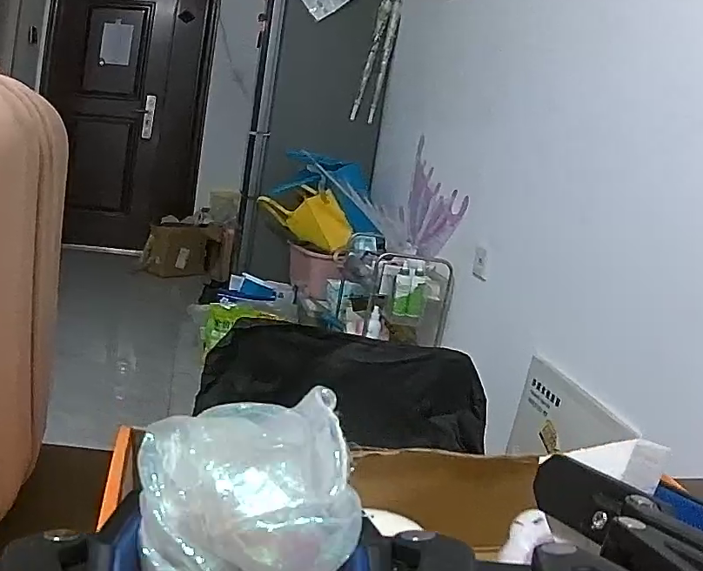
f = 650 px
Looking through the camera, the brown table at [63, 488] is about 13.8 in away.
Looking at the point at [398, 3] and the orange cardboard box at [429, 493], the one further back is the point at [398, 3].
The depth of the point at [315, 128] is 110.8 in.
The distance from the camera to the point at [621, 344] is 46.6 in.
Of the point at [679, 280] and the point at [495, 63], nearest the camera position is the point at [679, 280].
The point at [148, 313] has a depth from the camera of 127.5 in.
